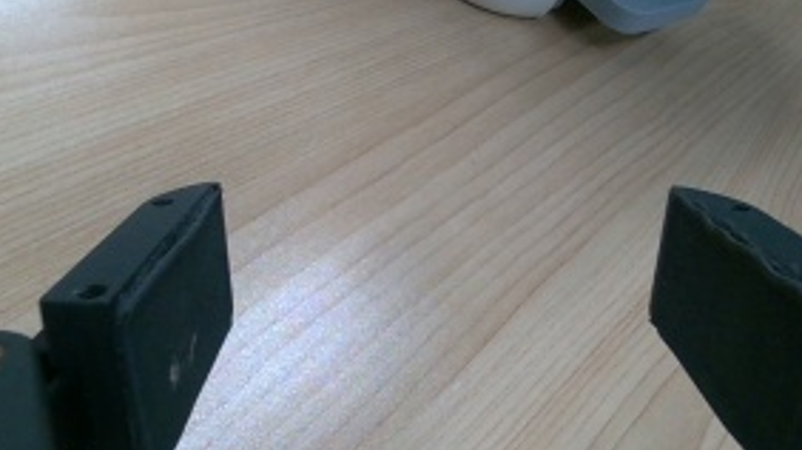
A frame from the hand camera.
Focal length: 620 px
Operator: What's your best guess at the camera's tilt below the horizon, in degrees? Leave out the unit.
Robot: 53
